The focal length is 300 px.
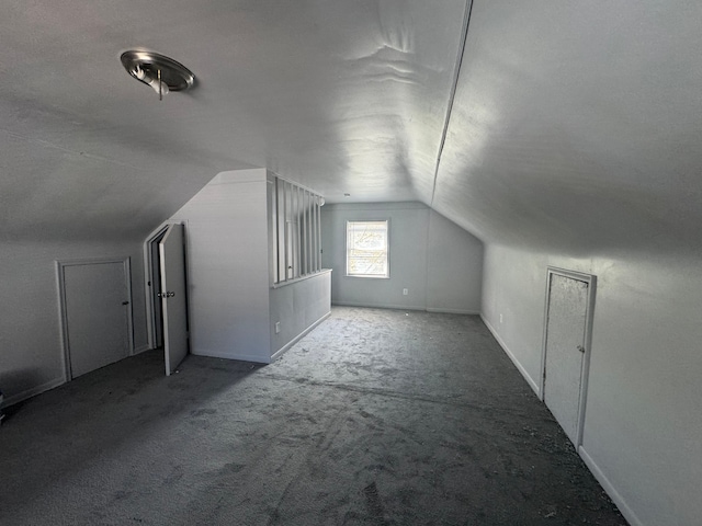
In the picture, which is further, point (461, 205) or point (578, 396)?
point (461, 205)

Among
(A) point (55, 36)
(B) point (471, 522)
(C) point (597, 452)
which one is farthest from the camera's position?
(C) point (597, 452)

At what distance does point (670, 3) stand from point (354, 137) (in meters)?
1.79

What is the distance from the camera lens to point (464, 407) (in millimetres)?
2580

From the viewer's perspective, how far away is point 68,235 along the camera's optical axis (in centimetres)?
293

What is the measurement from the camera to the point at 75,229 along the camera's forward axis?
2.91 m

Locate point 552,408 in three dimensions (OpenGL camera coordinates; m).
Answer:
(1.69, -1.22, -2.47)

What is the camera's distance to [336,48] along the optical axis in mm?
1133

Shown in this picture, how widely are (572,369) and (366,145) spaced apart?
2277mm

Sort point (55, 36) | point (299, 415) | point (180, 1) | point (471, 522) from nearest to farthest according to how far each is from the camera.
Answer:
point (180, 1), point (55, 36), point (471, 522), point (299, 415)

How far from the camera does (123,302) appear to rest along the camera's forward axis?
358 cm

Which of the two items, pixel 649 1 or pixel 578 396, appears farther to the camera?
pixel 578 396

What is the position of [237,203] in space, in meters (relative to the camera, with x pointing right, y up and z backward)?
(-1.30, 0.68, -3.37)

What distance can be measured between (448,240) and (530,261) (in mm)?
2734

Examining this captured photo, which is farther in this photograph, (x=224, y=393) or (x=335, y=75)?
(x=224, y=393)

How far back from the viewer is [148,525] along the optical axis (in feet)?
4.95

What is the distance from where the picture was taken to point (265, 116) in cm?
181

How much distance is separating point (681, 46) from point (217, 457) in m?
2.67

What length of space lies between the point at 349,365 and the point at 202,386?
1.53 meters

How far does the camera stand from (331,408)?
256 centimetres

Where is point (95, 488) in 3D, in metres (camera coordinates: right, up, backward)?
(-1.50, -1.32, -1.73)

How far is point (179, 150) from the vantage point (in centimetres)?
251

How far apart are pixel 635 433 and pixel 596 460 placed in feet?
1.56
